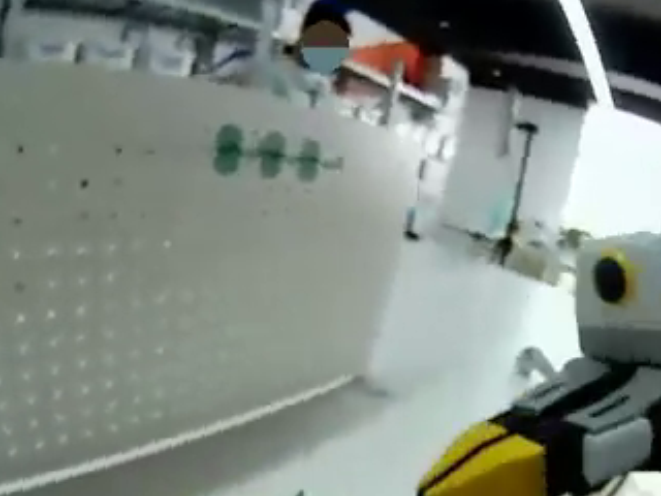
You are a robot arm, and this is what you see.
Which is the more distant of the spot at <527, 213> and the spot at <253, 265>? Answer in a sentence.
I think the spot at <527, 213>.
Which is the more distant of the spot at <224, 358> and the spot at <548, 346>? Answer in a sentence.
I think the spot at <548, 346>.
Which is the more distant of the spot at <422, 408> and the spot at <172, 304>? Answer in a sentence.
I think the spot at <422, 408>.
Estimate how far from the lens the spot at <67, 195> is. Tell me briefly.
Estimated at 10.9 inches.
How far is the spot at <527, 213> from the spot at <172, 304>? Tell me briefly.
Roughly 211.1 inches.
In three-dimensional space, how far apart are the spot at <253, 265> and the spot at <224, 358>? Answer in a sentence.
That's roughly 4.1 inches.
